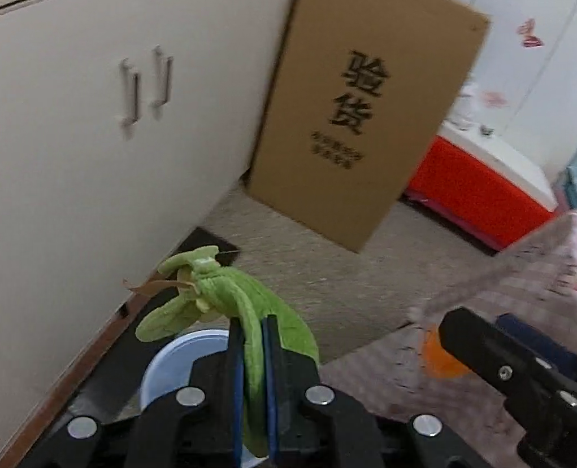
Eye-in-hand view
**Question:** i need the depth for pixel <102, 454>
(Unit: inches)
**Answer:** 2.3 in.

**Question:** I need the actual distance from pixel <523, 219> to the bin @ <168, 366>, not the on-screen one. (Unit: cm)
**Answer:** 135.5 cm.

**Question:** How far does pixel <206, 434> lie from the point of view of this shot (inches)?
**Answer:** 2.7 in.

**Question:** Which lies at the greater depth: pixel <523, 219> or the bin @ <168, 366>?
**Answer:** Pixel <523, 219>.

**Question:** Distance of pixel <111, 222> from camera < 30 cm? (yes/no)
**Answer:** No.

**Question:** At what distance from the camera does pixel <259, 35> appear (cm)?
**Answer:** 68.1 cm.

